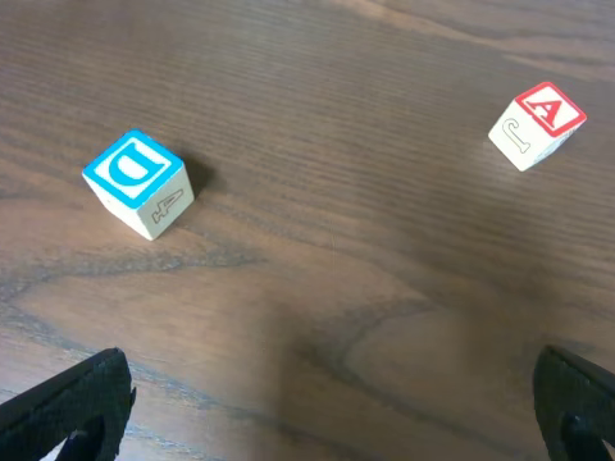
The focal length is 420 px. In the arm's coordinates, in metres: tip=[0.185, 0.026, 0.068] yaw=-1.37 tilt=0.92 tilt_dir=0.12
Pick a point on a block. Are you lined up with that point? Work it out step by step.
Block: at (541, 119)
Spot straight below the gripper: (302, 408)
Error right in the image ≈ 0.113 m
Error up in the image ≈ 0.133 m
Image right, in the arm's axes = (cos(yaw), sin(yaw)) = (cos(-1.37), sin(-1.37)) = (0.199, -0.980)
Image up, in the arm's axes = (-sin(yaw), cos(yaw)) = (0.980, 0.199)
Move = error right × image right + error up × image up = 0.113 × (0.199, -0.980) + 0.133 × (0.980, 0.199) = (0.153, -0.084) m
New position = tip + move = (0.185, 0.026) + (0.153, -0.084) = (0.338, -0.058) m
Distance to move = √(0.153² + (-0.084)²) = 0.175 m
Lined up (within 0.02 m)? 0.175 ≥ 0.02, so no
